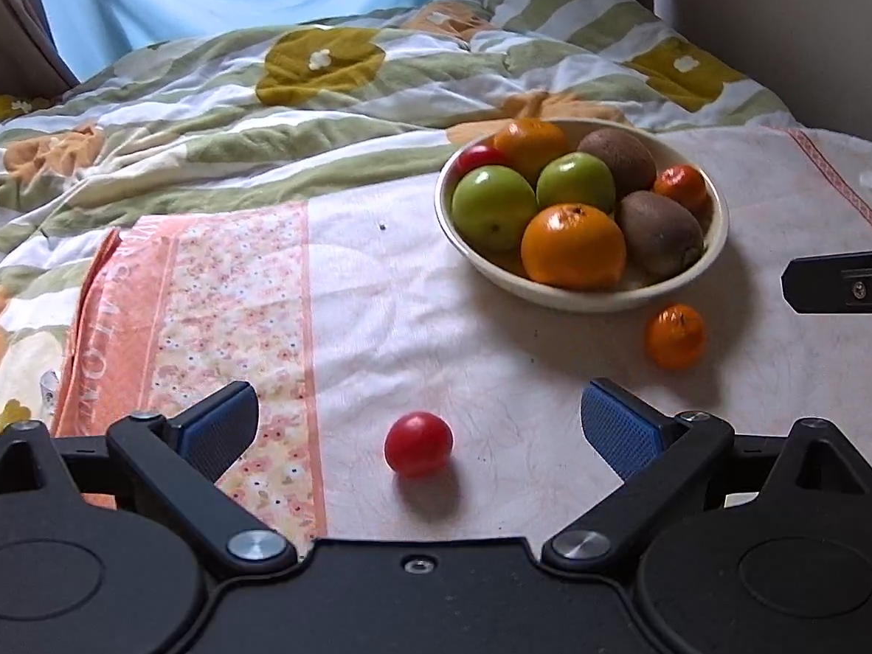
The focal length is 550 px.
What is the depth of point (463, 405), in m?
0.290
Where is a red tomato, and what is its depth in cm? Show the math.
Pixel: (417, 447)
Edge pixels: (384, 443), (452, 443)
Size in the image = 452 - 384 = 68 px
Physical size ≈ 3.3 cm
Distance = focal length · physical size / size in the image = 550 · 3.3 / 68 = 26.7 cm
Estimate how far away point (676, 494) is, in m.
0.071
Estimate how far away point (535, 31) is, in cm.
113.1
